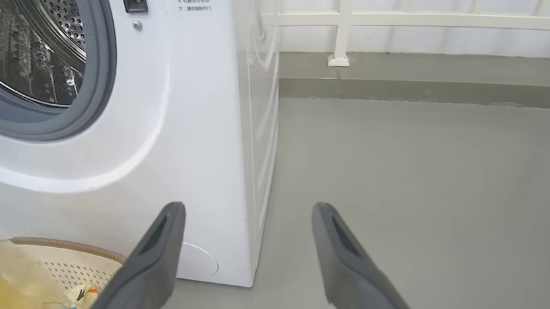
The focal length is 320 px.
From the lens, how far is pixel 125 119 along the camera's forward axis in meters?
0.36

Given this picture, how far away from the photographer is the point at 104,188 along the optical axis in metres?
0.41

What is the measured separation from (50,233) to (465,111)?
1105mm

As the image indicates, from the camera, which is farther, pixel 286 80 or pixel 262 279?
pixel 286 80

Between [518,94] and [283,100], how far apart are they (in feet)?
2.31

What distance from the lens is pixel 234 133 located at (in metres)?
0.33

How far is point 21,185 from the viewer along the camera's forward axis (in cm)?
42.3

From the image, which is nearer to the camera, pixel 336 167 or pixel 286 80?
pixel 336 167

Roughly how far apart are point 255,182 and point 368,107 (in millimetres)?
706

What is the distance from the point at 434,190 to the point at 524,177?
0.723 ft

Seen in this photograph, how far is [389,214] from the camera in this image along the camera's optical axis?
68.6cm

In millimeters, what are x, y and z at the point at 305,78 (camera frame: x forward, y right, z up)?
(1072, 96, 246)

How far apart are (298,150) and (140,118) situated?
556 mm

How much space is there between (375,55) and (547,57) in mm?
569

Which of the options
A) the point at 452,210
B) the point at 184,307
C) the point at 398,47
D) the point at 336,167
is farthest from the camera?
the point at 398,47

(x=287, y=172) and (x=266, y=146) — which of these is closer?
(x=266, y=146)

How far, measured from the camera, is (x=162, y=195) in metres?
0.40

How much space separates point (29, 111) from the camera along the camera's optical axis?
1.308 ft

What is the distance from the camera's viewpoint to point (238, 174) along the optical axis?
36.6 centimetres

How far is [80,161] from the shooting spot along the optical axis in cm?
40.2

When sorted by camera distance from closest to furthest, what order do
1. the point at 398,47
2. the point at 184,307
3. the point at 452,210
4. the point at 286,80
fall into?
the point at 184,307 < the point at 452,210 < the point at 286,80 < the point at 398,47

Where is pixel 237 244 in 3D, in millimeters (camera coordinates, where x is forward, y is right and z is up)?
(449, -53, -127)

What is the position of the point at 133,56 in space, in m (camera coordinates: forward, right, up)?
(0.308, -0.140, 0.098)
